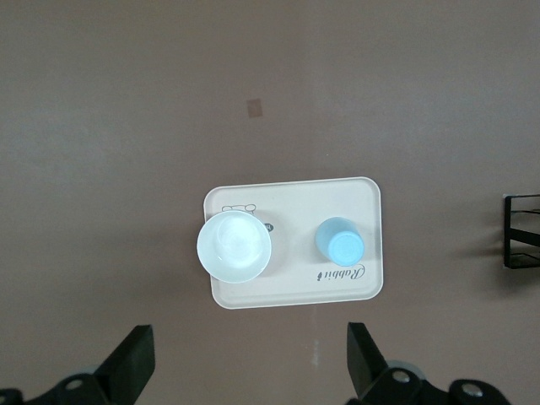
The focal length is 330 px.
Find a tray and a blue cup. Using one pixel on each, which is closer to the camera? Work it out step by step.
Tray: pixel (299, 276), depth ≈ 58.4 cm
Blue cup: pixel (338, 240), depth ≈ 47.3 cm
Comparison: 47.3 < 58.4
Closer: blue cup
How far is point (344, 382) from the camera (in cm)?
60.8
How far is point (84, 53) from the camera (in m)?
0.542
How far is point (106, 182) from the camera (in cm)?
56.6
